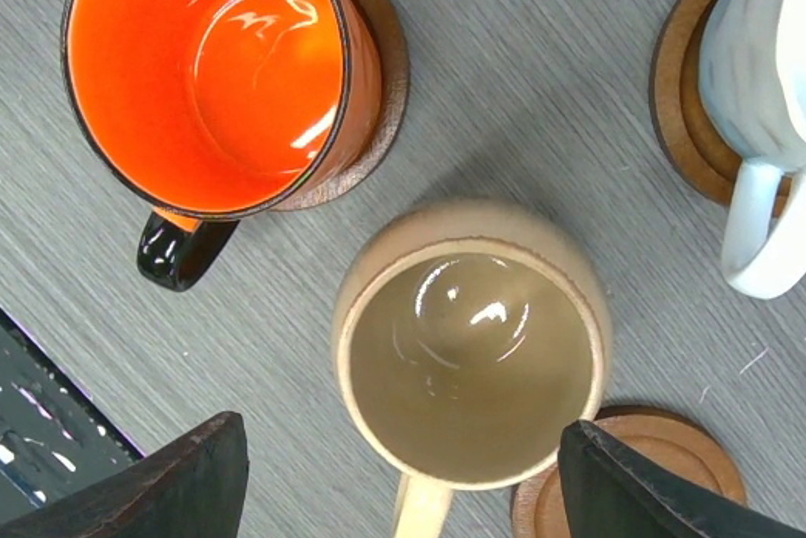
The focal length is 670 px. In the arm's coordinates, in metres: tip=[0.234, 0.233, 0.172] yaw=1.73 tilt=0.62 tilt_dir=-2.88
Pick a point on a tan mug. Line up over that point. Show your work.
Tan mug: at (471, 340)
Going straight down, the gripper lands at: (431, 301)
Error right in the image ≈ 0.018 m
Error up in the image ≈ -0.017 m
Image right, in the arm's axes = (cos(yaw), sin(yaw)) = (cos(1.73), sin(1.73)) = (-0.159, 0.987)
Image up, in the arm's axes = (-sin(yaw), cos(yaw)) = (-0.987, -0.159)
Move = error right * image right + error up * image up = 0.018 * (-0.159, 0.987) + (-0.017) * (-0.987, -0.159) = (0.014, 0.020) m
Target = tip + move = (0.234, 0.233) + (0.014, 0.020) = (0.248, 0.253) m
Length of the move = sqrt(0.014^2 + 0.020^2) = 0.024 m
Lined up to begin with (within 0.02 m)? 0.024 >= 0.02, so no
